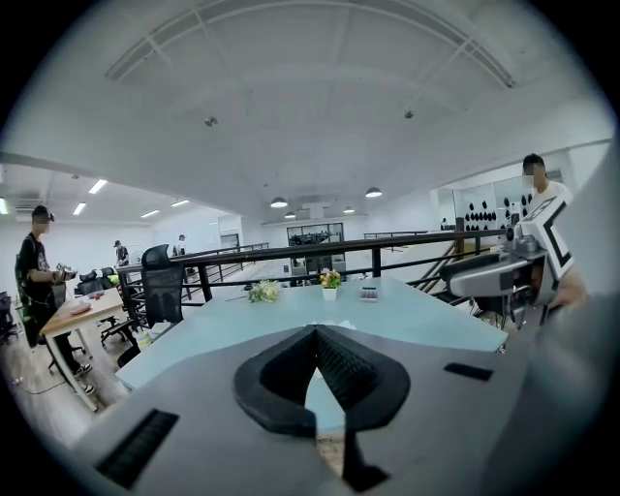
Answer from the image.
**the camera and the surface at (228,204) less than 2 m apart?**
No

**the camera and the surface at (382,147) less than 1.4 m apart?**
No

**the camera and the surface at (366,181) less than 6.3 m apart?**
Yes

**the camera and the surface at (298,140) less than 2.3 m apart?**
No

